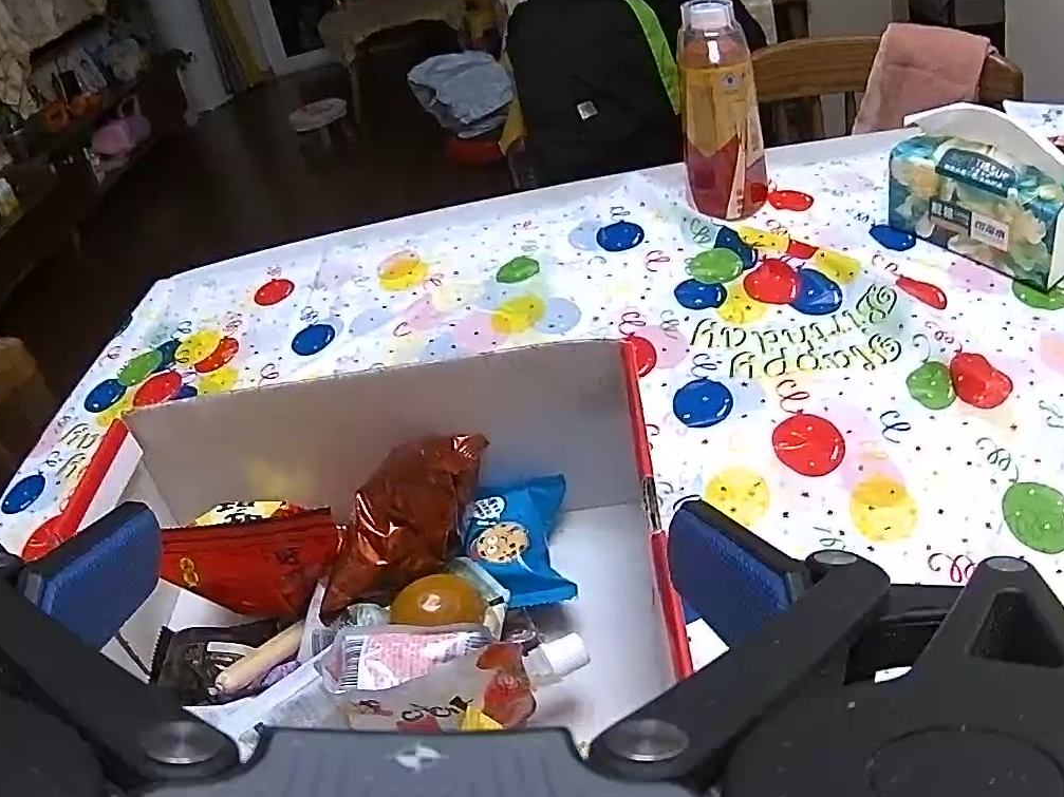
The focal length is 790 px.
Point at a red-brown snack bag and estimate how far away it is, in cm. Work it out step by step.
Pixel: (403, 533)
Edges: (354, 508), (454, 543)
Size in the image = √((454 − 354)² + (543 − 508)²) = 106 px
True size ≈ 4.9 cm
Depth = focal length × true size / size in the image = 790 × 4.9 / 106 = 36.5 cm
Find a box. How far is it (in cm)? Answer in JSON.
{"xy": [978, 186], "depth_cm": 46.9}
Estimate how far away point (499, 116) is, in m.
2.752
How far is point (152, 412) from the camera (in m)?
0.422
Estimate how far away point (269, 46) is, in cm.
509.7
